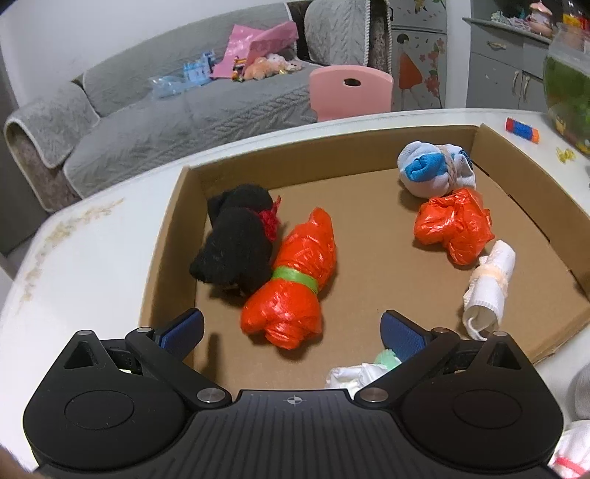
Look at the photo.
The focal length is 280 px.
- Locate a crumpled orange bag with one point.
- (454, 228)
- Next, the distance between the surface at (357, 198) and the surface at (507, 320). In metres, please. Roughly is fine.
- about 0.16 metres
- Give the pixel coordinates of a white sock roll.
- (487, 287)
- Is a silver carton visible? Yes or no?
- no
